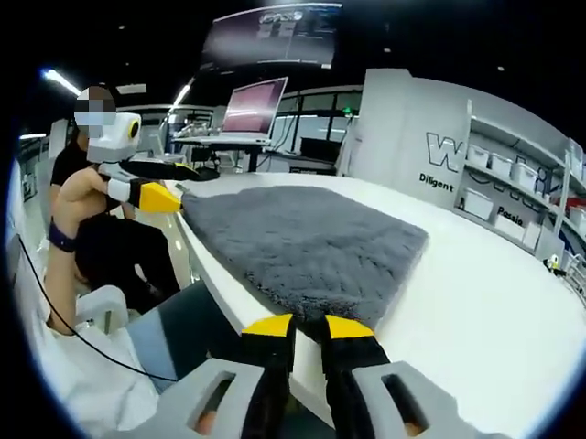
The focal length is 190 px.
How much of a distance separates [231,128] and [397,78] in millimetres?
2851

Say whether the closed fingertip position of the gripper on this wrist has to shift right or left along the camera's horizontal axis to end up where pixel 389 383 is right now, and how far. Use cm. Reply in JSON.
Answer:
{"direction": "right", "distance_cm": 2.0}

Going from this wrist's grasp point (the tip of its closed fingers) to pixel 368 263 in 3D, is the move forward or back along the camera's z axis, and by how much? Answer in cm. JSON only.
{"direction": "forward", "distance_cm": 6.6}

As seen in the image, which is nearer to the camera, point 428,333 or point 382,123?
point 428,333

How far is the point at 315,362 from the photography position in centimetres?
9.5

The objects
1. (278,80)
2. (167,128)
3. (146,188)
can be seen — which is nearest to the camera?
(146,188)

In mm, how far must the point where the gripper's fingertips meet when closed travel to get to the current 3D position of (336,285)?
29

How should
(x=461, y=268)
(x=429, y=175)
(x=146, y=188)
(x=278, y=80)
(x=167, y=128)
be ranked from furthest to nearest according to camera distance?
(x=167, y=128) > (x=429, y=175) > (x=278, y=80) > (x=461, y=268) > (x=146, y=188)

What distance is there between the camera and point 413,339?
0.114m

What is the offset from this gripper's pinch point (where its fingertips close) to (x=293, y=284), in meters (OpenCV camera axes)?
(-0.020, -0.012, 0.018)

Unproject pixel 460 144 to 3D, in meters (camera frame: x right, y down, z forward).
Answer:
(2.132, -1.147, 1.827)

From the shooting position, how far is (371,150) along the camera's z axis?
2.627 meters

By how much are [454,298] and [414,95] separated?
10.500ft

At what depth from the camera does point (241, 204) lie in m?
0.297

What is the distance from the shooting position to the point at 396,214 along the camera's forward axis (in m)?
0.480

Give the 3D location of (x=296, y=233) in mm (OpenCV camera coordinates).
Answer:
(-10, 6, 231)

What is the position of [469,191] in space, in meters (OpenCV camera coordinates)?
(1.926, -0.432, 1.626)

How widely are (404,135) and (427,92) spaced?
86.7 centimetres

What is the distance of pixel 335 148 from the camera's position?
9.636 feet

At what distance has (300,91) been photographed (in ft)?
13.134

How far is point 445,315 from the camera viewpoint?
13.9 cm

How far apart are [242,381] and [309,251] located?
15.3 centimetres

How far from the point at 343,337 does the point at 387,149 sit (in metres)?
2.914

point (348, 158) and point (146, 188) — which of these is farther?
point (348, 158)

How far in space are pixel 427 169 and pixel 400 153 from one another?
47.4 centimetres

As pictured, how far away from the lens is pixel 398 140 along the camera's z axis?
232.6 centimetres

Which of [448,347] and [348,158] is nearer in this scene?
[448,347]
